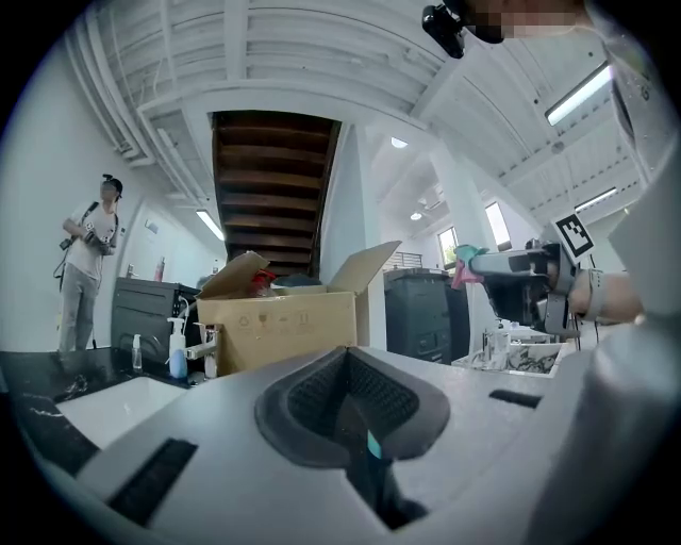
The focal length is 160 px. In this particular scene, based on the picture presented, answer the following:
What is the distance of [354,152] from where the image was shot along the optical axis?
1.143m

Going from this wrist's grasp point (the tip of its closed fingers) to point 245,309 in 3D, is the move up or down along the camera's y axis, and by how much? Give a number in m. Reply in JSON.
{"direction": "down", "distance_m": 0.064}

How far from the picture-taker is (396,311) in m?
0.983

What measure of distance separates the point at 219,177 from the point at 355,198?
5.133ft

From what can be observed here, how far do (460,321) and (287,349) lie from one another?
1330mm

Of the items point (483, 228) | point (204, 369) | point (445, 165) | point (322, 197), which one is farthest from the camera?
point (322, 197)

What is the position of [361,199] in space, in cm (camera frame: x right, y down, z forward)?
(11.9, -45.0, 98.0)

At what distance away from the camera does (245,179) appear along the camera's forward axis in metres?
1.458

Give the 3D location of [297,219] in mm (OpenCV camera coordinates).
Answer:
(-587, -648, 1998)

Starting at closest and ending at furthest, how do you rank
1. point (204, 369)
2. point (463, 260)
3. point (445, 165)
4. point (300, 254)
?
point (463, 260) → point (204, 369) → point (445, 165) → point (300, 254)

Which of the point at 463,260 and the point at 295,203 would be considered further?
the point at 295,203

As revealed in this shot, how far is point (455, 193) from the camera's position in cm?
114.9

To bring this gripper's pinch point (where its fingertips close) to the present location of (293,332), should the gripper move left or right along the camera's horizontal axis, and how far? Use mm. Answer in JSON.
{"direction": "left", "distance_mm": 155}

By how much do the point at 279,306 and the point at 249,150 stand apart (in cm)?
176.7

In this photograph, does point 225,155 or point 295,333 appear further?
point 225,155

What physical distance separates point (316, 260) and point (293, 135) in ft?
5.591

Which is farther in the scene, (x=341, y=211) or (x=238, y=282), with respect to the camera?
(x=341, y=211)

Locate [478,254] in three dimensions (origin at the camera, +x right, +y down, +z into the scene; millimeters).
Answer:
(175, -19, 171)

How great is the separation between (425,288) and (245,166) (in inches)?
83.17

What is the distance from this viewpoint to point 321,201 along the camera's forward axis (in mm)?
1804

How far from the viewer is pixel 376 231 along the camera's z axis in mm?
916

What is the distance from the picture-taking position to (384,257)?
0.581 m

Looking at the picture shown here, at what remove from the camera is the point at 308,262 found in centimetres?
239.4

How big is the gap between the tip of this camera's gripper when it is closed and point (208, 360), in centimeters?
48.9

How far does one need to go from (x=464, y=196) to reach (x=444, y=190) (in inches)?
10.18

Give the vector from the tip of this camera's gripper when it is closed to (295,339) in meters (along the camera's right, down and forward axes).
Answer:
(-0.150, 0.155, 0.340)

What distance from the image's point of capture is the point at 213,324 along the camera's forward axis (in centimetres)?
37.1
